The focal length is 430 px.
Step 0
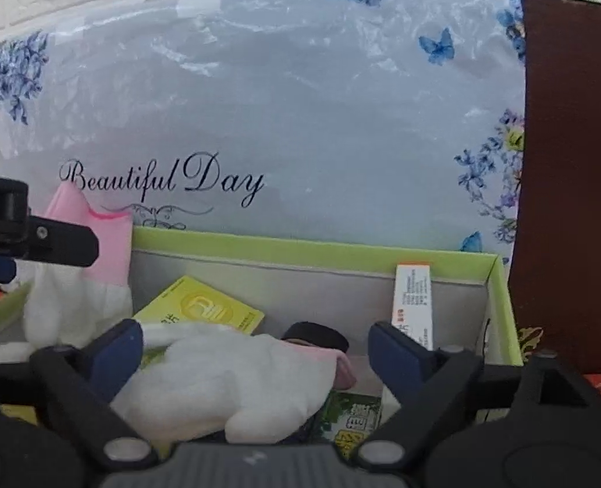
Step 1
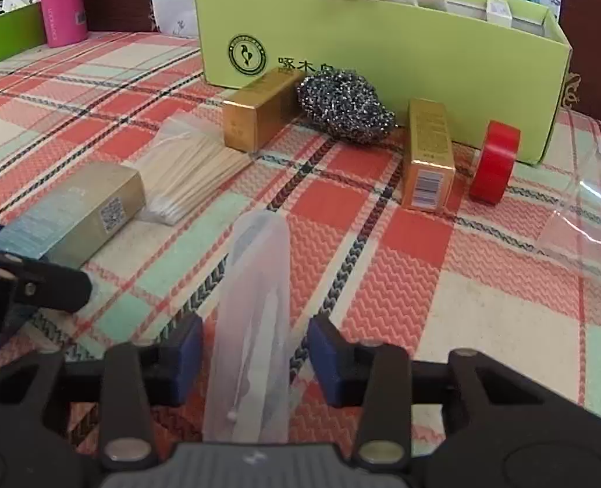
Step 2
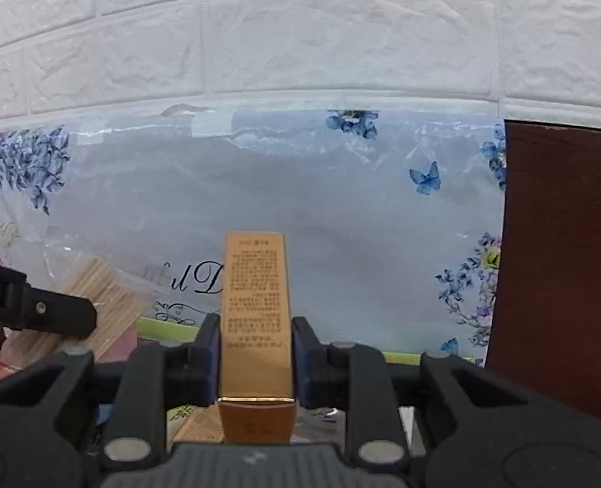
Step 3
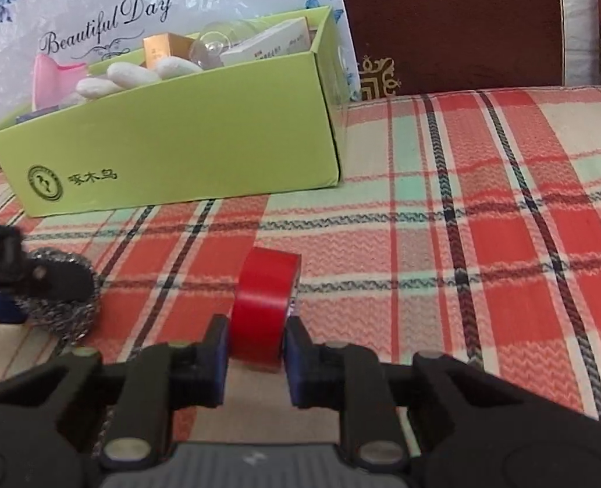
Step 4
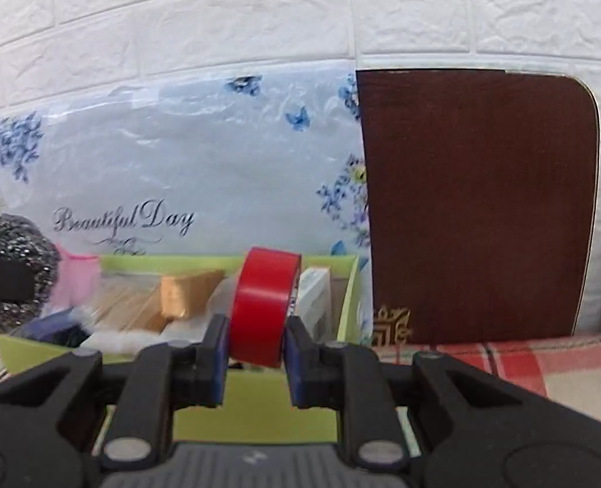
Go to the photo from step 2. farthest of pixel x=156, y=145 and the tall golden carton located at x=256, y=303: Pixel x=156, y=145.
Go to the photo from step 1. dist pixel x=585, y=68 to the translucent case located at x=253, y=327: 407 mm.
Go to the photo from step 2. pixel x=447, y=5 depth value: 235 mm.
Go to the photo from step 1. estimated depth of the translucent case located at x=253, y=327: 136 mm.
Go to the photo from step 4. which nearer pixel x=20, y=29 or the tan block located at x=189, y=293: The tan block located at x=189, y=293.
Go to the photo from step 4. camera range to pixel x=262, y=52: 350 mm.
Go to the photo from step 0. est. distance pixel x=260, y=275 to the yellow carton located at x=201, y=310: 45 mm.
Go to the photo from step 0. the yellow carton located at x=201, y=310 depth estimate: 280 mm.
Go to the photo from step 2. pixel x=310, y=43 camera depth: 265 mm.
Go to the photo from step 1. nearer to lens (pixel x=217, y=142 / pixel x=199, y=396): Pixel x=199, y=396.
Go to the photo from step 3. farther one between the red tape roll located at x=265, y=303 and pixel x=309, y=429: Pixel x=309, y=429.
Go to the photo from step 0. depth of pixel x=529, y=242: 241 mm.
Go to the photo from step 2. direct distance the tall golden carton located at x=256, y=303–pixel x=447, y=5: 226 mm.
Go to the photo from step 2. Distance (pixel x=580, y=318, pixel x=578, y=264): 40 mm.
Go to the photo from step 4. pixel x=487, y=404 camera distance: 75 mm.
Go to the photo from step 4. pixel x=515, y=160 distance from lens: 325 mm.
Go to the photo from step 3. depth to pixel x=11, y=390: 66 mm.
